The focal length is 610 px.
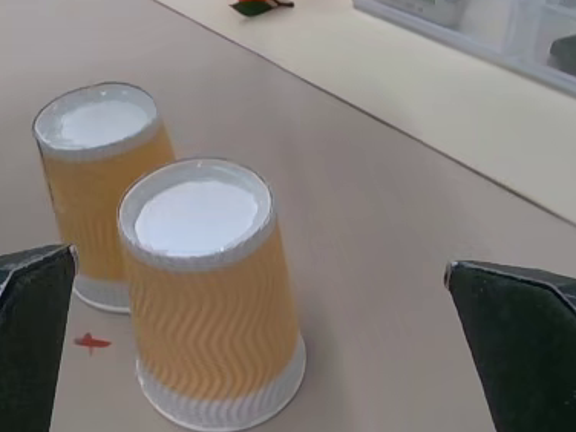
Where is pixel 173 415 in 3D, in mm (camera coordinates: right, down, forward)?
(-44, 78, 231)

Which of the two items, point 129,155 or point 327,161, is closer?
point 129,155

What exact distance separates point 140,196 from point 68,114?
2.76 inches

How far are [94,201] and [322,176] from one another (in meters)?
0.150

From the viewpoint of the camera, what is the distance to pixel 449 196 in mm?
340

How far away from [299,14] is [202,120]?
179 mm

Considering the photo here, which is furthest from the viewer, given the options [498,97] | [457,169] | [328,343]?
[498,97]

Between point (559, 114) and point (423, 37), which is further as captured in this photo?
point (423, 37)

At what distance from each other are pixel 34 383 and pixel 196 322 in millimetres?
125

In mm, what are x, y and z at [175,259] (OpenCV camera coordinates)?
(-35, 13, 185)

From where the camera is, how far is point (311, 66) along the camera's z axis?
0.458 metres

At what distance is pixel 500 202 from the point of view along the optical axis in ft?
1.101

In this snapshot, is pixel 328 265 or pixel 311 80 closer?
pixel 328 265

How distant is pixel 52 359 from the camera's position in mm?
83

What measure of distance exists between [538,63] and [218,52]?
22.9cm

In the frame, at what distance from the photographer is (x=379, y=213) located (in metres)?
0.329

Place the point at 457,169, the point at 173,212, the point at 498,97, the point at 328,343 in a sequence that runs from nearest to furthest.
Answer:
the point at 173,212
the point at 328,343
the point at 457,169
the point at 498,97

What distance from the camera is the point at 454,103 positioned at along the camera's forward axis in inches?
16.38

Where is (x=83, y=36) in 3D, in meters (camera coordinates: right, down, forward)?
(-0.175, -0.155, 0.508)

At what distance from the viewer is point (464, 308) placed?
10.2 cm

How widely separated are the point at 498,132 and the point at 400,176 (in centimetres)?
7.9

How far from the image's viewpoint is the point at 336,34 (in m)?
0.499

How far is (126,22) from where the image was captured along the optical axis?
52.9 centimetres
